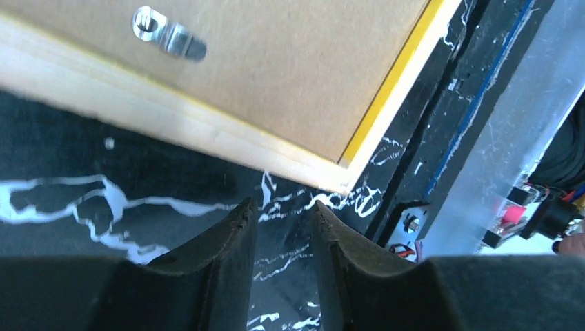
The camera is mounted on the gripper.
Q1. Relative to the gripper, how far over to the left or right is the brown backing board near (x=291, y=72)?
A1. Right: 4 mm.

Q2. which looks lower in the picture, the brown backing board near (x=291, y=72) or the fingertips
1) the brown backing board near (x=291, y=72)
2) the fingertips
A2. 2

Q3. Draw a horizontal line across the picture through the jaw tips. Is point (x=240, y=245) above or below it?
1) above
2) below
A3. 2

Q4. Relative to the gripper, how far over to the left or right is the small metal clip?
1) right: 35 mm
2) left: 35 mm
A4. 2

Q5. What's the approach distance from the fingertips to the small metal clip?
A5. 7 mm.

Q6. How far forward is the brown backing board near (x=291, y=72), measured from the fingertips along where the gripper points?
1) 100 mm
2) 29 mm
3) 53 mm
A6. 2

